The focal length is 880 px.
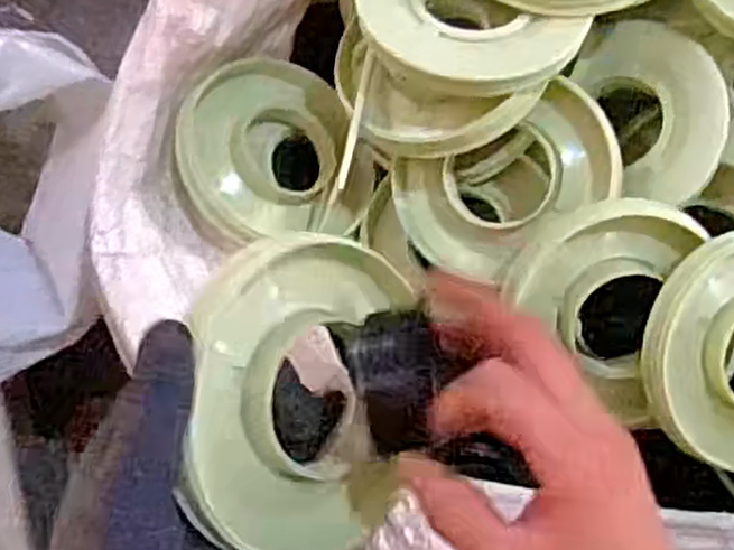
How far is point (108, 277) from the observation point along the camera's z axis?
487 mm

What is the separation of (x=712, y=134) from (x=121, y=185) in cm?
33.8

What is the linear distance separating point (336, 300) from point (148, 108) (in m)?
0.201

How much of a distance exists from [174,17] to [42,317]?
0.786ft

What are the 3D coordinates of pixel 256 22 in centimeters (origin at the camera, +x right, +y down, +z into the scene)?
(-6.9, -15.9, 54.2)

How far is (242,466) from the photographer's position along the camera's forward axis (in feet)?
1.186

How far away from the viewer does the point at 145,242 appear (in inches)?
20.30

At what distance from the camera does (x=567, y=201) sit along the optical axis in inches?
19.96

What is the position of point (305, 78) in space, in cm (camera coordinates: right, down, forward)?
(-4.1, -13.2, 58.0)

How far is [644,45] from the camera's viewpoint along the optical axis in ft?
1.702

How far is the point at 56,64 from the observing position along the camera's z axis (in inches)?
22.21

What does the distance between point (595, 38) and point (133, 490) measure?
1.279 ft

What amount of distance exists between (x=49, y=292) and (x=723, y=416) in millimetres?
439

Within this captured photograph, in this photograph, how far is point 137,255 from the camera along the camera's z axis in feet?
1.662

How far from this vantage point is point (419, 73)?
47.4 cm

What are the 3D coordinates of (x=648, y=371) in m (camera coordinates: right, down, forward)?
(0.149, 0.050, 0.468)

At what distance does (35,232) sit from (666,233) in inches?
16.80

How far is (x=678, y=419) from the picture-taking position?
18.22 inches
